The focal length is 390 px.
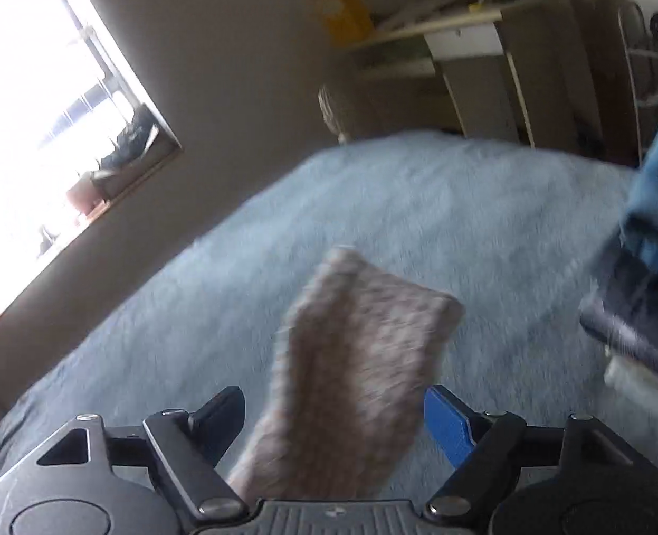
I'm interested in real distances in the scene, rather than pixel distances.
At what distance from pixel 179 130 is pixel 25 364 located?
1157mm

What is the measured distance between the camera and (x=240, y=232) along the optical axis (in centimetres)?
76.9

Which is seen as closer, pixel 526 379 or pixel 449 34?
pixel 526 379

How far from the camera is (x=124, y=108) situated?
1803 mm

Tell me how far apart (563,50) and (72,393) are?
1.56m

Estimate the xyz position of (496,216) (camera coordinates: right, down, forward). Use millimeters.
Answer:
(202, -65, 448)

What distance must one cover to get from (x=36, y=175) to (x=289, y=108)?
1.46 m

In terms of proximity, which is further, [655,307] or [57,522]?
[655,307]

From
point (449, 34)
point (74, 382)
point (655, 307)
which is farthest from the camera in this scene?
point (449, 34)

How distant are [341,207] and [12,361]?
1.57 meters

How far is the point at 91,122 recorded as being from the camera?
1.74 m

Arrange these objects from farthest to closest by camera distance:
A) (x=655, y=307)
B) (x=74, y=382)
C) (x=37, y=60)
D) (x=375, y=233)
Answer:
(x=37, y=60) → (x=74, y=382) → (x=375, y=233) → (x=655, y=307)

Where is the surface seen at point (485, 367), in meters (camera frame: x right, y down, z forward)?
(0.130, 0.082, 0.304)

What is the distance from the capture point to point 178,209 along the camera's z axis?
1420 mm

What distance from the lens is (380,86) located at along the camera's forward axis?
4.860ft

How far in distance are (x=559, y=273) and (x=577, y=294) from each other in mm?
35

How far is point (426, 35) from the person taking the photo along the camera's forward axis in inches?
40.37

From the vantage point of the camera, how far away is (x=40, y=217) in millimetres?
1758

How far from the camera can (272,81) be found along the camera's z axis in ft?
4.53

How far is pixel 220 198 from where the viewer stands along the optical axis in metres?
1.47

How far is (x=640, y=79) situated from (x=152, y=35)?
1.60 m

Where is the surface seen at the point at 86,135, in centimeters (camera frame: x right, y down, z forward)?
(-129.1, -72.9, 174.4)

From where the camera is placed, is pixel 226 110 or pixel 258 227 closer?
pixel 258 227
